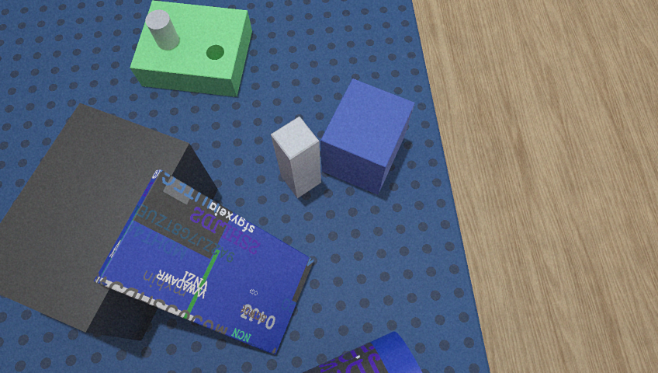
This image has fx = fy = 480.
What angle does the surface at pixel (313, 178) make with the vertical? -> 0 degrees
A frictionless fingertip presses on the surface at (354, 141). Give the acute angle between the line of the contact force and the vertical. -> 0 degrees
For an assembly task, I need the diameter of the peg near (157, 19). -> 0.6 inches
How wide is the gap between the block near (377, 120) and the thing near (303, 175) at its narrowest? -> 0.2 inches
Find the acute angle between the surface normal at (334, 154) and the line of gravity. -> 90 degrees
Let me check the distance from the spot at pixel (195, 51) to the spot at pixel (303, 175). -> 5.1 inches
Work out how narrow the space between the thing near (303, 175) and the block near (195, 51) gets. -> 2.9 inches
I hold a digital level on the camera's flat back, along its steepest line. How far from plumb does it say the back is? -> 69 degrees
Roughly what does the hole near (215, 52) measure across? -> 0.5 inches
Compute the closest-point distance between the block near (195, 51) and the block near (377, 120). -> 3.3 inches
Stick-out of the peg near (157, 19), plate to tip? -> 0.9 inches
